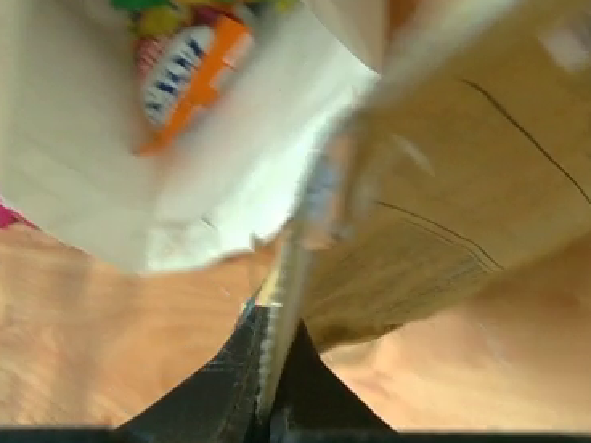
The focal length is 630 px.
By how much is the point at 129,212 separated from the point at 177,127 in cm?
9.2

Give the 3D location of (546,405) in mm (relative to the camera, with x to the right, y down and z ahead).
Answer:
(112, 82, 274)

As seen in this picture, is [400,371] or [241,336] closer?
[241,336]

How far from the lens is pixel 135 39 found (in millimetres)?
535

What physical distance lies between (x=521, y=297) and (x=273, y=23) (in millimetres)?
287

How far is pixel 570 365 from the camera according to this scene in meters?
0.27

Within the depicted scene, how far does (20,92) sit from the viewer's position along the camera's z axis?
0.40 metres

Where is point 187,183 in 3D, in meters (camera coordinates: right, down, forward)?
(-0.086, -0.030, 0.499)

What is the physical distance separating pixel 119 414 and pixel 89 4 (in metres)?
0.34

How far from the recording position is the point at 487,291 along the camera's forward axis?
0.31 meters

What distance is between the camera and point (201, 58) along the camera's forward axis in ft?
1.50

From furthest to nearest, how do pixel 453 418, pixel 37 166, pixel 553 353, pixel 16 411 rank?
pixel 16 411, pixel 37 166, pixel 453 418, pixel 553 353

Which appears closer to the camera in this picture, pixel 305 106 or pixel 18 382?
pixel 305 106

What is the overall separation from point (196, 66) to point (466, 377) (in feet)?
0.96

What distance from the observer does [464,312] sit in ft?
1.02

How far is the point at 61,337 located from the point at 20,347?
0.277 ft

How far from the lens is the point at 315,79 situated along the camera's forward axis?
428mm

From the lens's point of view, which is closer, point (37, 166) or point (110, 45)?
point (37, 166)

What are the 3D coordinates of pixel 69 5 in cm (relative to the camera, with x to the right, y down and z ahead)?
(-18.0, -17.3, 50.5)

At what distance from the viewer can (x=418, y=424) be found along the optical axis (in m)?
0.31

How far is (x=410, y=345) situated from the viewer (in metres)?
0.33

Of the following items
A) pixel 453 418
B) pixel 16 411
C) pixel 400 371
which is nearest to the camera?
pixel 453 418

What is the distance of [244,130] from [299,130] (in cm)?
5.9
